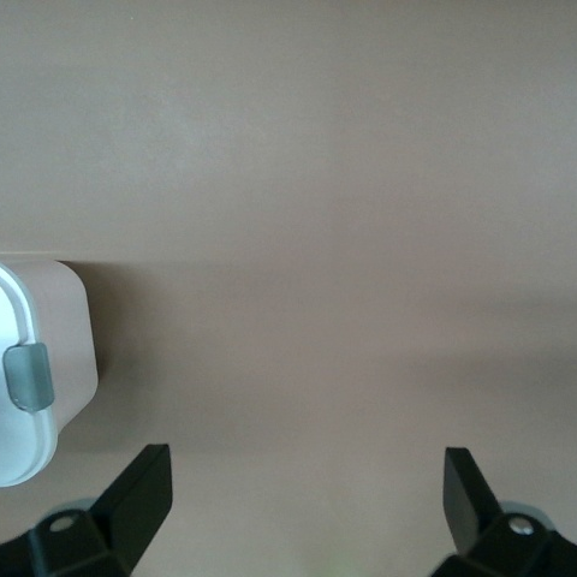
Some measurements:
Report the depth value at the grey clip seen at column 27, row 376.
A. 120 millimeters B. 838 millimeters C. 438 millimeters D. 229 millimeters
C
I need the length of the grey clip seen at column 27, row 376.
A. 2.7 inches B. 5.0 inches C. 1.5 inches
A
